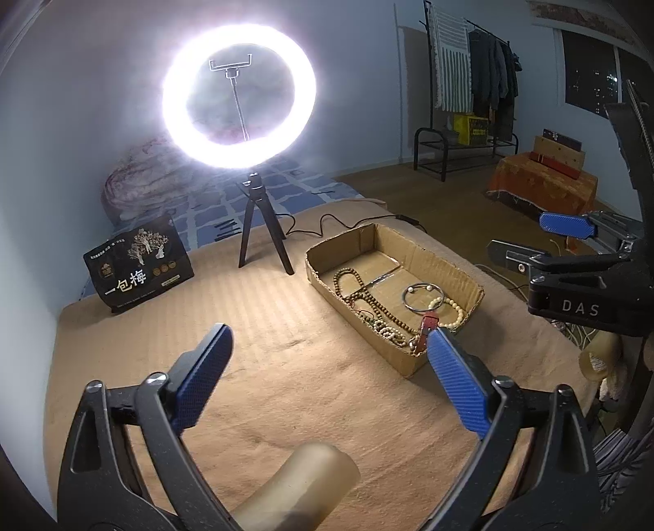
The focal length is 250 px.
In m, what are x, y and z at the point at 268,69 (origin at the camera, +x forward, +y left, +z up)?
(0.322, 0.098, 0.311)

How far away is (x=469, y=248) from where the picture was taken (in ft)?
3.42

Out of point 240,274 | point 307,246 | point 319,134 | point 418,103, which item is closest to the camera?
point 240,274

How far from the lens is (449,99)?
1.51 metres

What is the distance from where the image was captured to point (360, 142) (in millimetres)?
1884

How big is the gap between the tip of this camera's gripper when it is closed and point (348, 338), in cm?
24.0

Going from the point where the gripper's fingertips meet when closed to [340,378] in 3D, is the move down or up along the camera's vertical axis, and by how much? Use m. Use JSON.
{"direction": "down", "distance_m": 0.123}

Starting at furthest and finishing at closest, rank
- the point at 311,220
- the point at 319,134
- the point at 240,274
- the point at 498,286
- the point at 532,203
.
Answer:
the point at 319,134 > the point at 532,203 > the point at 311,220 > the point at 240,274 > the point at 498,286

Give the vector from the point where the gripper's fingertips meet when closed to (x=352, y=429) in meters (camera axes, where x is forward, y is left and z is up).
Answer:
(0.113, -0.028, -0.165)

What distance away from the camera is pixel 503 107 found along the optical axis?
5.276ft

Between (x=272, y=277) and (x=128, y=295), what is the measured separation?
33.1 centimetres

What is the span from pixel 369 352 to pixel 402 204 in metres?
1.29

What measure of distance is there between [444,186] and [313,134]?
3.353 feet

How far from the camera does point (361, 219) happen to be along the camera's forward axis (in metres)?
0.64

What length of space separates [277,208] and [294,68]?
0.48m

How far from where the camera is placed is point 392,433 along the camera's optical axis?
232mm

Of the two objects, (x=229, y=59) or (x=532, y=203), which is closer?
(x=229, y=59)

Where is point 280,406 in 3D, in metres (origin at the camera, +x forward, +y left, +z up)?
(0.272, 0.060, -0.186)

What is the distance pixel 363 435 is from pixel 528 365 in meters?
0.26

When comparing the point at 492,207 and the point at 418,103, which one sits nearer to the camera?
the point at 492,207

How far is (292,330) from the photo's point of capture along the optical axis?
14.69 inches

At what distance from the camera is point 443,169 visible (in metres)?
1.68

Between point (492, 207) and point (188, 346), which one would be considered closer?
point (188, 346)

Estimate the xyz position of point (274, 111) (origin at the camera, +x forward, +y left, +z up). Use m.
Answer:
(0.371, 0.092, 0.249)

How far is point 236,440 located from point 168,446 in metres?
0.27

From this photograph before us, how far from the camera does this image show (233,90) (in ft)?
1.07

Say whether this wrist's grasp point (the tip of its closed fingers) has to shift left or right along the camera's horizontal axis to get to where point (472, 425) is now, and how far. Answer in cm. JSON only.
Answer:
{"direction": "right", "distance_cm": 5.0}
